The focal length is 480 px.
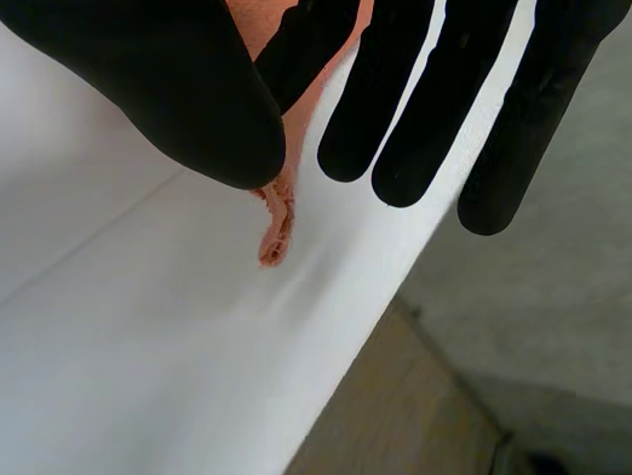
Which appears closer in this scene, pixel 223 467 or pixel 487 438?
pixel 223 467

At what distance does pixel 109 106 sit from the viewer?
199 mm

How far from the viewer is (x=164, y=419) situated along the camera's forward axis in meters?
0.195

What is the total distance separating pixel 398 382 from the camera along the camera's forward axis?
3.989ft

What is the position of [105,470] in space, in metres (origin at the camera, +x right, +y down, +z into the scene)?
(-0.078, 0.086, 0.183)

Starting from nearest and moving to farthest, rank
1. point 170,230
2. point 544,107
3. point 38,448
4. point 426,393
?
point 544,107, point 38,448, point 170,230, point 426,393

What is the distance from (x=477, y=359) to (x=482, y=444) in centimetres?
32.7

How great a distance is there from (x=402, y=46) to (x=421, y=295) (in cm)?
111.6

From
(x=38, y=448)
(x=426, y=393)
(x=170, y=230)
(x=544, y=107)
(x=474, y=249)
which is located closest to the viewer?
(x=544, y=107)

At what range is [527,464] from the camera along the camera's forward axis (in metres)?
1.449

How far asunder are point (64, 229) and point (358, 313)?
0.151 metres

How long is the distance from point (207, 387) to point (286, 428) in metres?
0.047

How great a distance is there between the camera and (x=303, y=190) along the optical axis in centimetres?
25.5

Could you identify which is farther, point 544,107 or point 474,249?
point 474,249

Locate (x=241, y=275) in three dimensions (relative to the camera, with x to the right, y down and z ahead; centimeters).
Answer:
(-3.4, 1.8, 22.5)

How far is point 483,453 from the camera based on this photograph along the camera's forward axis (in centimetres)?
139.6

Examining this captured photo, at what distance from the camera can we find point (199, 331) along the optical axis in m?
0.209

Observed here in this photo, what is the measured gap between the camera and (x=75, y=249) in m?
0.183

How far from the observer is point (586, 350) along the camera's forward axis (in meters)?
1.002

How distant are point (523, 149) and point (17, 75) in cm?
18.0

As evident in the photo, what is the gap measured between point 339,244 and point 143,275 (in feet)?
0.352

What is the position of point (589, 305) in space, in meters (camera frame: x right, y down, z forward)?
(0.541, 0.136, 0.921)

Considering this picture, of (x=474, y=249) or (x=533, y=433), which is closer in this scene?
(x=474, y=249)
